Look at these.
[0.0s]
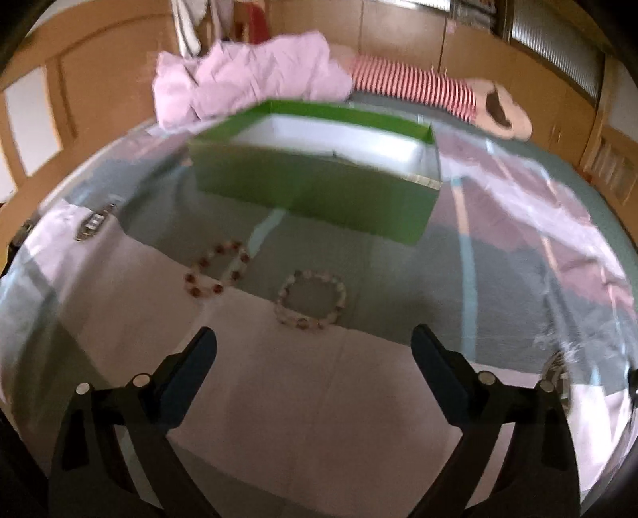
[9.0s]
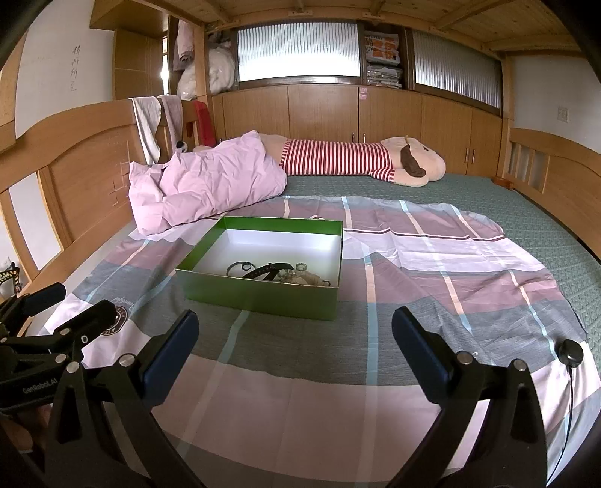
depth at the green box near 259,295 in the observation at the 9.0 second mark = 343 millimetres
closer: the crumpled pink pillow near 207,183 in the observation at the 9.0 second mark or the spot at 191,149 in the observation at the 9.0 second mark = the crumpled pink pillow near 207,183 in the observation at the 9.0 second mark
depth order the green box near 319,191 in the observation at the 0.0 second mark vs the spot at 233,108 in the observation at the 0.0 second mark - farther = the spot at 233,108 in the observation at the 0.0 second mark
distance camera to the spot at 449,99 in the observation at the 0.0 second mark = 684 millimetres
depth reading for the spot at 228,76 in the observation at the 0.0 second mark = 468 millimetres
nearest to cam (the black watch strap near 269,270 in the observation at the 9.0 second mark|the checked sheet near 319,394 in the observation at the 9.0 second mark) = the checked sheet
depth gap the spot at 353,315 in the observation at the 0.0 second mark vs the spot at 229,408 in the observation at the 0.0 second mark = 51 millimetres
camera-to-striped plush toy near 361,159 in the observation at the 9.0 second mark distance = 998 millimetres
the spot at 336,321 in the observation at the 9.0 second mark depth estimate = 348 millimetres
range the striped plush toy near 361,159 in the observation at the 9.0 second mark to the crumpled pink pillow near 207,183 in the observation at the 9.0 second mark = 697 millimetres
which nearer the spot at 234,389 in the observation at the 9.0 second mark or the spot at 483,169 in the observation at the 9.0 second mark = the spot at 234,389 in the observation at the 9.0 second mark
